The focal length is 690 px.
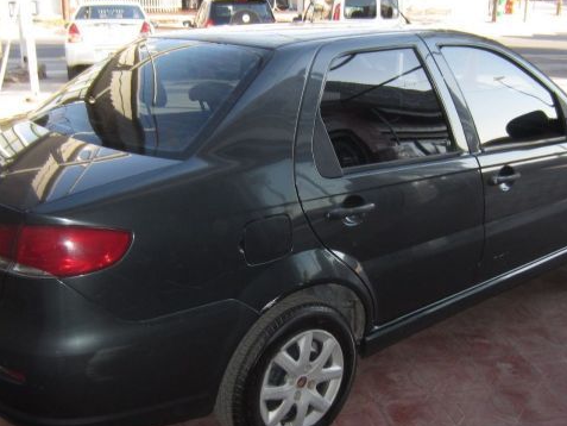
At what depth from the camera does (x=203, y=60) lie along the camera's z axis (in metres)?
2.94

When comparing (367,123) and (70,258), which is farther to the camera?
(367,123)

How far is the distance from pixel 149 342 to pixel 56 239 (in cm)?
45

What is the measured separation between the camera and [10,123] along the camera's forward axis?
312 cm

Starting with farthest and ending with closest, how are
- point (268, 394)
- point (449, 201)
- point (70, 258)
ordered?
1. point (449, 201)
2. point (268, 394)
3. point (70, 258)

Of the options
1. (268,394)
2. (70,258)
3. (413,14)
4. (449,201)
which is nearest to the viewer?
(70,258)

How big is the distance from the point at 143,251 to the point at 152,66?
47.0 inches

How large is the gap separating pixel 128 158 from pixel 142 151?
0.08 meters

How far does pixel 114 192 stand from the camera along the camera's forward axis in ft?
7.31

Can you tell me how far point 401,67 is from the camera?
3161mm

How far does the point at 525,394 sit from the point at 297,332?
134cm

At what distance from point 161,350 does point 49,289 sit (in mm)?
420

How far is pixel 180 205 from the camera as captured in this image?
2.30 meters

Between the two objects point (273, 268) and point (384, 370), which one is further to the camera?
point (384, 370)

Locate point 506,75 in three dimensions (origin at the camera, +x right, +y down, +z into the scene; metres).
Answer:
(1.19, -0.73, 3.69)

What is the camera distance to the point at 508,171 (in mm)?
3428

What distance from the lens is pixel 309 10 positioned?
742 inches

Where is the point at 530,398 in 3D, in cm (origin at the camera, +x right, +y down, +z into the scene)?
(117, 88, 325)

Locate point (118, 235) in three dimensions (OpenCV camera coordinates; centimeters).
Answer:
(-53, 7, 219)

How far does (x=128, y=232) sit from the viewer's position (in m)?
2.21

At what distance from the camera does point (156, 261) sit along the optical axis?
2.26 metres

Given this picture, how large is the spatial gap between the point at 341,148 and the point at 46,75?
1323 cm
